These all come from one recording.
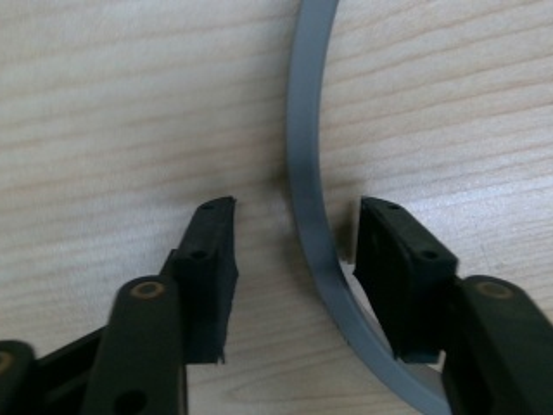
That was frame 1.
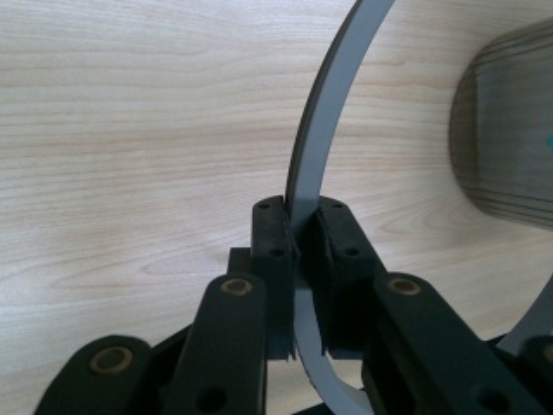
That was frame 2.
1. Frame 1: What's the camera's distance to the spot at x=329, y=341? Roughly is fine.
0.12 m
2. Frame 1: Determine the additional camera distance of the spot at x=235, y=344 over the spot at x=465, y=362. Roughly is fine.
0.05 m
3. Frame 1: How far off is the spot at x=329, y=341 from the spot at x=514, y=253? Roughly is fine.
0.06 m
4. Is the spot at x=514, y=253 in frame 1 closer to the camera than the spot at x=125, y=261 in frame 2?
yes
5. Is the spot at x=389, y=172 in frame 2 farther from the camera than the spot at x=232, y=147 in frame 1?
yes
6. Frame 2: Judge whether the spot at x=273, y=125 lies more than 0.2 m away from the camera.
yes
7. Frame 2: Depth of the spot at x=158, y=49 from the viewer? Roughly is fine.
0.21 m
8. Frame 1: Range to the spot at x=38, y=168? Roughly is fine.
0.10 m
